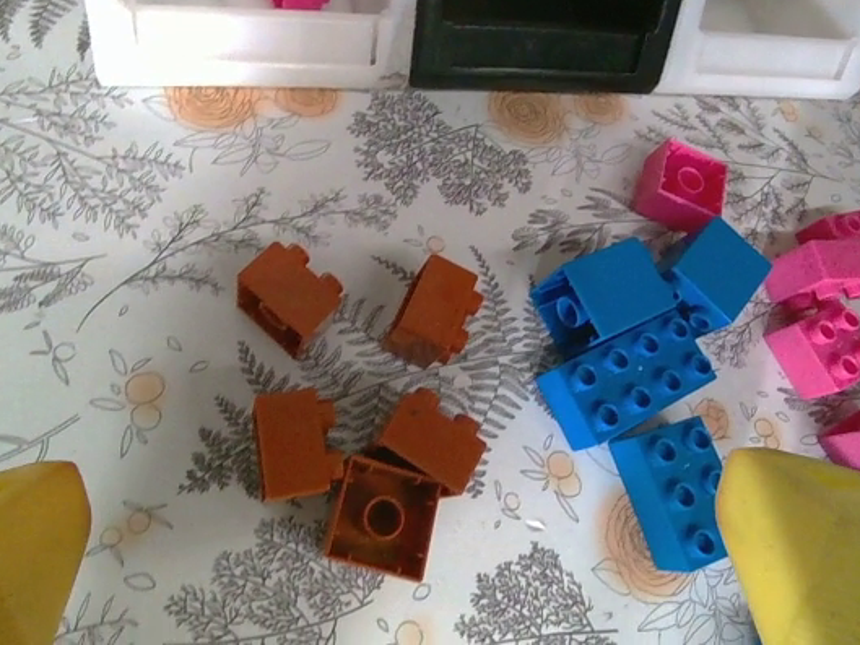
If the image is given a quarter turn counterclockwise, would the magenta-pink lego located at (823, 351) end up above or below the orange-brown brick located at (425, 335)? Above.
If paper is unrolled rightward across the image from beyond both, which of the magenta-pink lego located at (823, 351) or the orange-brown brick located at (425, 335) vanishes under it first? The orange-brown brick.
